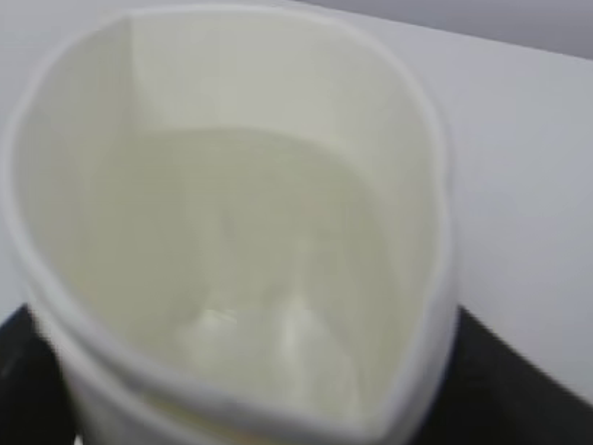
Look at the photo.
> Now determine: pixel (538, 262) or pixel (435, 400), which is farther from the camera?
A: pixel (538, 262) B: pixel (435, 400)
A: pixel (538, 262)
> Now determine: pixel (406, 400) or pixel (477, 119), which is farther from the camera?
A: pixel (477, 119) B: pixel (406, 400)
A: pixel (477, 119)
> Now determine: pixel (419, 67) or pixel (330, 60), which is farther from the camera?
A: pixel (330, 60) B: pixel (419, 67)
B: pixel (419, 67)
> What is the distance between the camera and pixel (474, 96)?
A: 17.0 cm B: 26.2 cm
B: 26.2 cm
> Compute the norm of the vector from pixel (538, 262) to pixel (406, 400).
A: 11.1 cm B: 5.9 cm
A: 11.1 cm
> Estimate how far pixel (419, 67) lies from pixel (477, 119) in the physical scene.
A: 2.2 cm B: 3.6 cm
B: 3.6 cm
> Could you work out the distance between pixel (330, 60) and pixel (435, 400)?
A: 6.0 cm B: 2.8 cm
A: 6.0 cm
